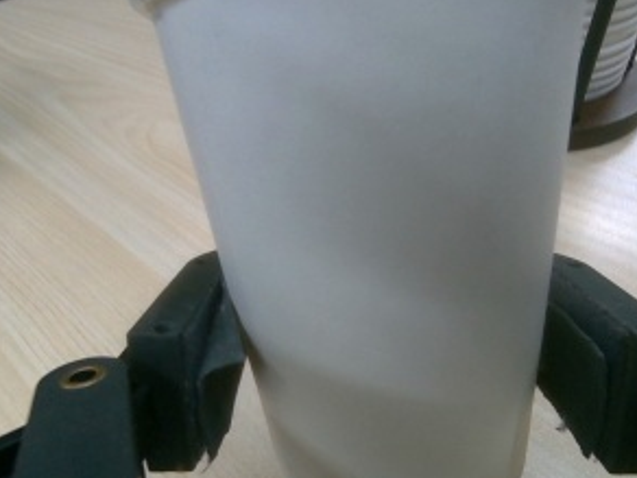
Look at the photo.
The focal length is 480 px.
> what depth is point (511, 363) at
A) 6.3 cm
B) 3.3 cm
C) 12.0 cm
A
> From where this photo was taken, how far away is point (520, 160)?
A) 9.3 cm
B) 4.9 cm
B
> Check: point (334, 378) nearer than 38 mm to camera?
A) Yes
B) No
B
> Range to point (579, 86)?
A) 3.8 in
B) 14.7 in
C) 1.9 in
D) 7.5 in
D
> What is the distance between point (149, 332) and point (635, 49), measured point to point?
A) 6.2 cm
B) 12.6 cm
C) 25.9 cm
C
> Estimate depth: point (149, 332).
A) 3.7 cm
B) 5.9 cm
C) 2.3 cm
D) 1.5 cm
B
